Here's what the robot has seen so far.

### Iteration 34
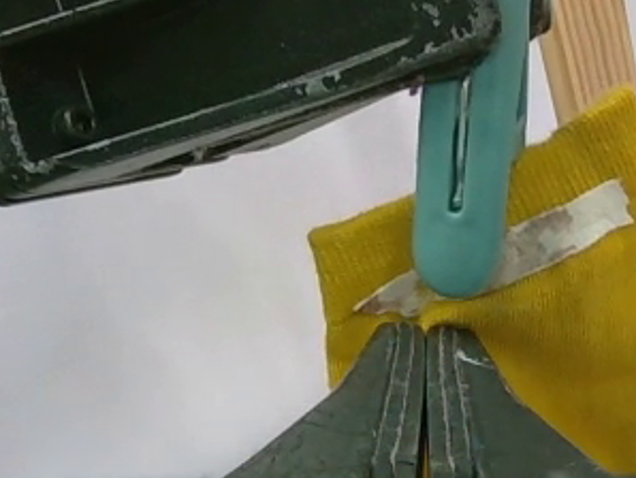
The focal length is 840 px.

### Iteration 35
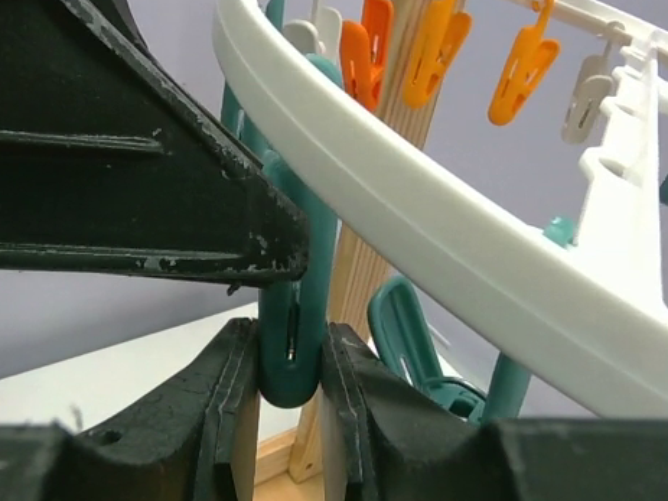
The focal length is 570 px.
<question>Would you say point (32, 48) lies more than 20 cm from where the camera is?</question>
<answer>No</answer>
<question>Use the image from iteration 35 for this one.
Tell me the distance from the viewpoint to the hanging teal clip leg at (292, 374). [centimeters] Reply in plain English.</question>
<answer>It's about 12.1 cm away.</answer>
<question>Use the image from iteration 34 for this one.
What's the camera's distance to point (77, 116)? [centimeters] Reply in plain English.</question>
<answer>14.8 cm from the camera.</answer>
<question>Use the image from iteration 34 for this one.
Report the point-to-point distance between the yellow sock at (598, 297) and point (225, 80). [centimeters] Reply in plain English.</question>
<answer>roughly 7.3 cm</answer>
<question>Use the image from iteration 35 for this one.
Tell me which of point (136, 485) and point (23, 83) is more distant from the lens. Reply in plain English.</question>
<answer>That would be point (23, 83).</answer>
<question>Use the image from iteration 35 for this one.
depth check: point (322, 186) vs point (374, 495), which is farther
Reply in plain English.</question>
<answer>My answer is point (322, 186).</answer>
